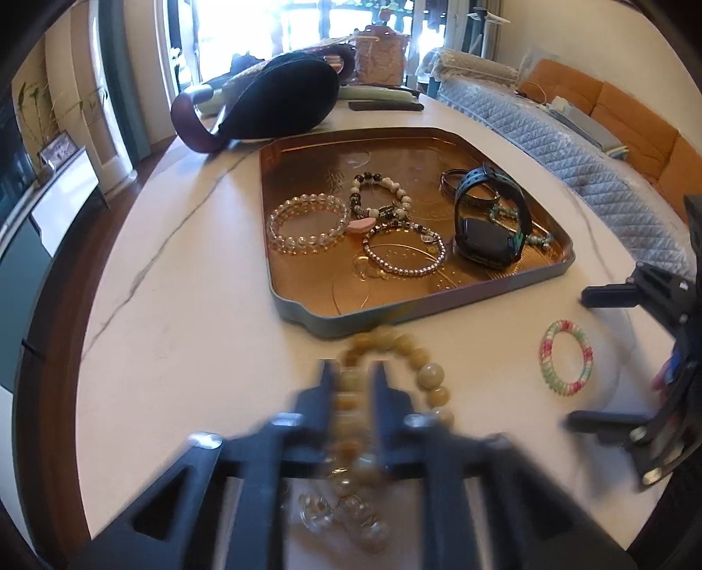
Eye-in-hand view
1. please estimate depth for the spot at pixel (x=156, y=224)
Around 0.20 m.
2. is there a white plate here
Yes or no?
No.
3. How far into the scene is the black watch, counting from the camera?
Around 0.18 m.
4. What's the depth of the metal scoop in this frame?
Not in frame.
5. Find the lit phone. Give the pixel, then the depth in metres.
Lit phone not visible.
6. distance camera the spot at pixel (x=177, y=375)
Around 0.12 m.
